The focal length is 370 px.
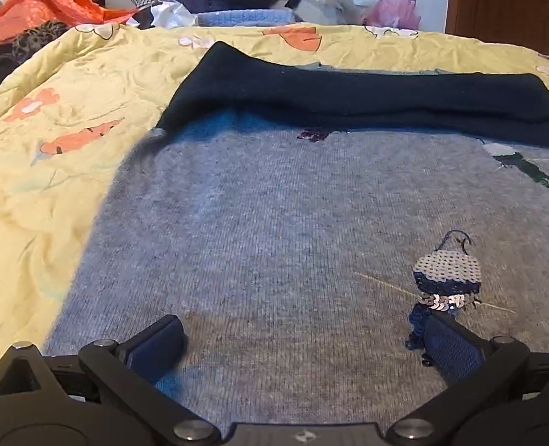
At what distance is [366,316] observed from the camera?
0.14m

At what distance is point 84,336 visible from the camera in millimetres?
139

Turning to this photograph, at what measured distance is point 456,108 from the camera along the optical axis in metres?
0.28

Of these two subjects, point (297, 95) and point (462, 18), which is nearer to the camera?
point (297, 95)

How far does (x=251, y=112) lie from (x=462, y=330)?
0.745 feet

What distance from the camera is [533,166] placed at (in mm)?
229

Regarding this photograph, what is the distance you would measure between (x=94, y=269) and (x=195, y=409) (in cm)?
8.9

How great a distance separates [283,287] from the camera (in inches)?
6.24

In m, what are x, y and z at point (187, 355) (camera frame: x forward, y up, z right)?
(0.134, -0.050, -0.034)

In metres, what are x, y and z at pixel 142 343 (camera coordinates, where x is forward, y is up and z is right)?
(0.105, -0.036, -0.040)

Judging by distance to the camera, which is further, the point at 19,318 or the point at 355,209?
the point at 355,209

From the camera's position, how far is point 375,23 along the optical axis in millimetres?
1739

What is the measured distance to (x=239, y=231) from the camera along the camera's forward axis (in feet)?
0.61

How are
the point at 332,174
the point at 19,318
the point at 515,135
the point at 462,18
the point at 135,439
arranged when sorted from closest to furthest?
1. the point at 135,439
2. the point at 19,318
3. the point at 332,174
4. the point at 515,135
5. the point at 462,18

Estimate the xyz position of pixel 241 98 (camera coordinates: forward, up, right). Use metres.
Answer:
(0.273, 0.093, -0.026)

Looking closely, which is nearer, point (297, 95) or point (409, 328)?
point (409, 328)

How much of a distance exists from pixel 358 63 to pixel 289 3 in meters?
1.44

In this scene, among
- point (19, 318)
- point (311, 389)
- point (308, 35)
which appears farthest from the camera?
point (308, 35)

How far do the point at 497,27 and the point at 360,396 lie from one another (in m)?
2.50

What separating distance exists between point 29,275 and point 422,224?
0.697 ft

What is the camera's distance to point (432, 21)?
190.3 cm

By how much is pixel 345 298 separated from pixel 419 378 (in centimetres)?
4.6

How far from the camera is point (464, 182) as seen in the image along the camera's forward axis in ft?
0.70
